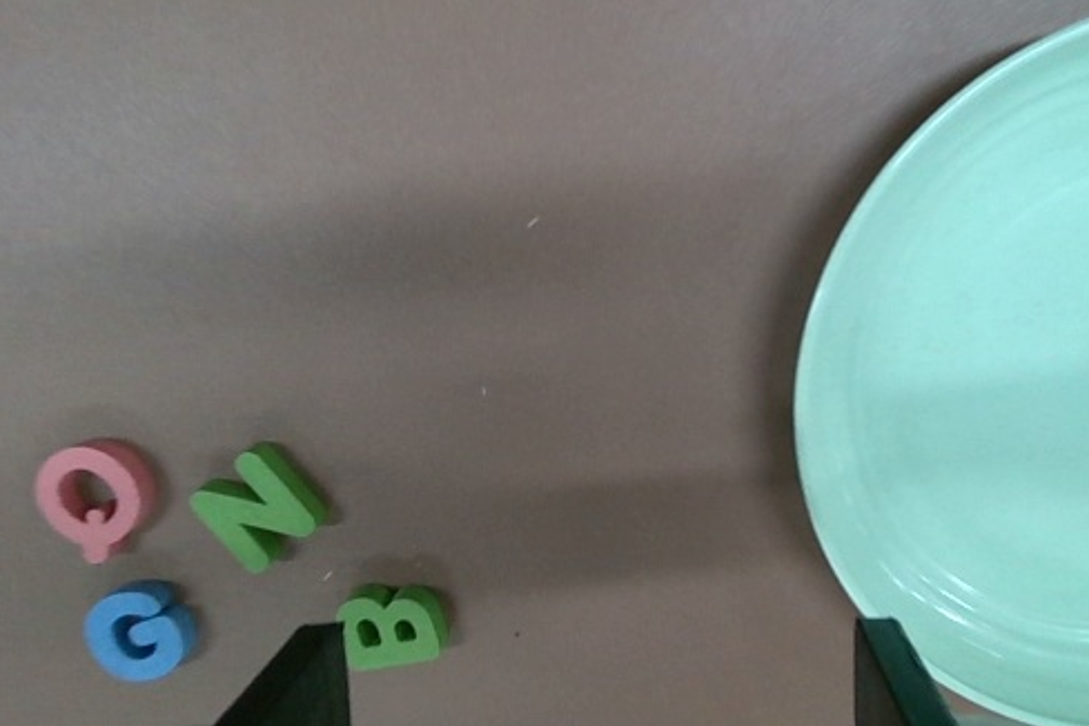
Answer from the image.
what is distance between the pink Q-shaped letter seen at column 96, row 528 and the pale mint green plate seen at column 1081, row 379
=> 29.7 cm
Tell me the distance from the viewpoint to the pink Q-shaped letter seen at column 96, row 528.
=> 26.4 cm
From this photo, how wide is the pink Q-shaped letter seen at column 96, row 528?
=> 3.6 cm
